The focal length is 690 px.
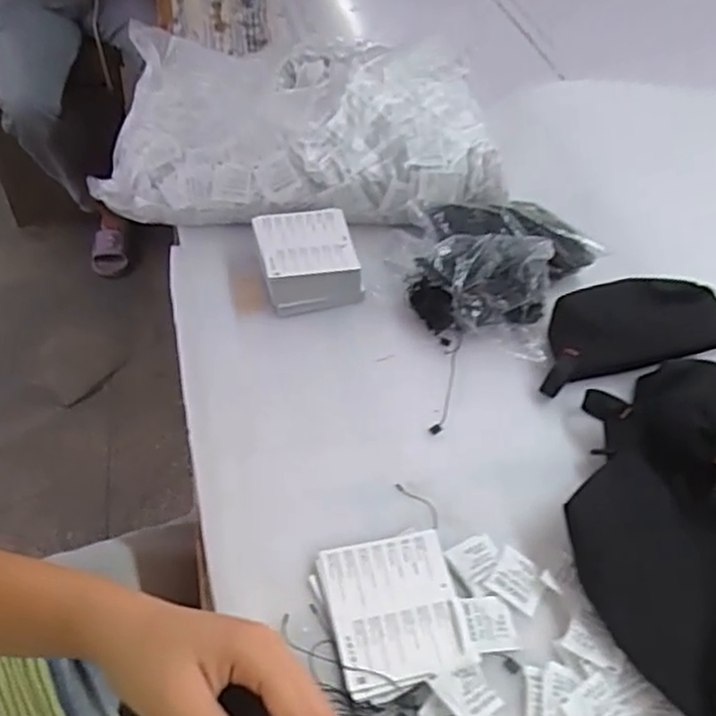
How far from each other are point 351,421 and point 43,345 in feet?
4.348

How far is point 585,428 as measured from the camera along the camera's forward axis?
0.621 m

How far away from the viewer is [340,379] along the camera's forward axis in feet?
2.089

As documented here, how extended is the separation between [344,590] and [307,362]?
229 millimetres

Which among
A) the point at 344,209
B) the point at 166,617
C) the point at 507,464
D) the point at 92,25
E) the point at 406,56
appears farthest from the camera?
the point at 92,25

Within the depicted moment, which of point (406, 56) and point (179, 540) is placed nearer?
point (179, 540)

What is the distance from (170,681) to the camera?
0.310 metres

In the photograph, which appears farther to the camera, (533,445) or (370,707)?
(533,445)

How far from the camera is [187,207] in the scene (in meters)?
0.715

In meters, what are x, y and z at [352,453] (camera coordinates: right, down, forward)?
(-0.005, 0.081, 0.588)

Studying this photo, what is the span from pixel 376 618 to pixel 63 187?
5.547 feet

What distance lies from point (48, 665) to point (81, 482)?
3.612 feet

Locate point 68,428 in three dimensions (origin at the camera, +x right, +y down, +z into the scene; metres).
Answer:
(-0.653, 0.158, 1.557)

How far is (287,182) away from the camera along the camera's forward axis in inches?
28.51

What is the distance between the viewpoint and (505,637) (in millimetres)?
477

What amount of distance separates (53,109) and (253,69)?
0.928 metres

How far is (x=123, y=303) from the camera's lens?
1.721 m

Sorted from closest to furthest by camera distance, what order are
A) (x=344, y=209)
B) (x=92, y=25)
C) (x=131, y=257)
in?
(x=344, y=209), (x=92, y=25), (x=131, y=257)

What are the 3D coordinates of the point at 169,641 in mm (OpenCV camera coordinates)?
(-89, 133, 325)

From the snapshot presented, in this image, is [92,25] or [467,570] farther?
[92,25]

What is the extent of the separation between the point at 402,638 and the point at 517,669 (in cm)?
8.0

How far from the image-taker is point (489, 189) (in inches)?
29.56

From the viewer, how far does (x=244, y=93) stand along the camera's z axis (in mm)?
791
